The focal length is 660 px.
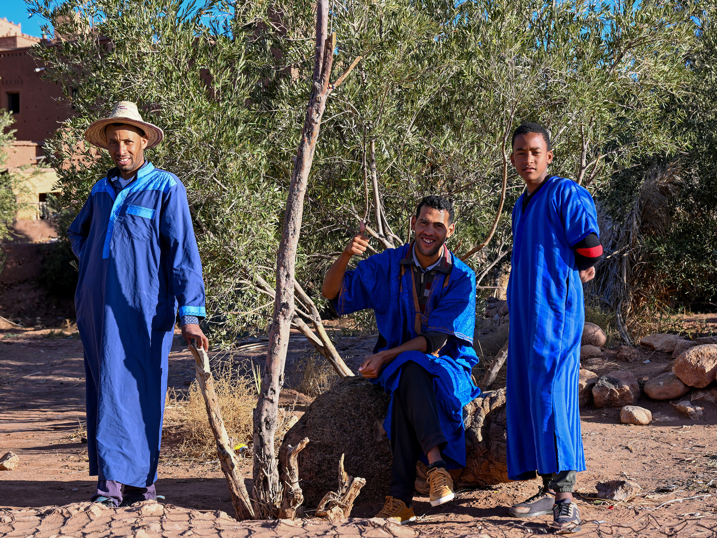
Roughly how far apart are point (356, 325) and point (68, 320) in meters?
11.3

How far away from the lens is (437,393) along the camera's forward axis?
11.9 ft

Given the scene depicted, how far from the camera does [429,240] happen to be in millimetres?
3780

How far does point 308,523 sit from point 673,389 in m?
4.51

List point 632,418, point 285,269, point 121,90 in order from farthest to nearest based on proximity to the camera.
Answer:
1. point 632,418
2. point 121,90
3. point 285,269

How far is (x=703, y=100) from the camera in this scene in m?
7.59

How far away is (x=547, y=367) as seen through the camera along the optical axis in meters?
3.25

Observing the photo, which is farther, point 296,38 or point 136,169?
point 296,38

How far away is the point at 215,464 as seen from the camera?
5078 mm

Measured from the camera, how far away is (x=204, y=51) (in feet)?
16.7

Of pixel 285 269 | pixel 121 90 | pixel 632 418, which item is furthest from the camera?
pixel 632 418

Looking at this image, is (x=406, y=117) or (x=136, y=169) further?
(x=406, y=117)

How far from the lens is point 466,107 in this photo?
19.1 feet

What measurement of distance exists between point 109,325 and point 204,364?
0.60 m

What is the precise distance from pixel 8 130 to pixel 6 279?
766 cm

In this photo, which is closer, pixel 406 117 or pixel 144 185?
pixel 144 185

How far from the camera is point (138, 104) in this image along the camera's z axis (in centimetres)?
502

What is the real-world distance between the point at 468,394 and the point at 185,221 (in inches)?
72.6

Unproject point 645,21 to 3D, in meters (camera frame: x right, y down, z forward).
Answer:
(2.35, -2.02, 5.35)

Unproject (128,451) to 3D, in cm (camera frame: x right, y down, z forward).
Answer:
(-118, 94, 340)

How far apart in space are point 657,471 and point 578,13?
3820 mm

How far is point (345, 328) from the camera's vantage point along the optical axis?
10793 mm

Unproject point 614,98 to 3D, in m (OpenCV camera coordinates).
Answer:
(2.21, -1.47, 5.65)
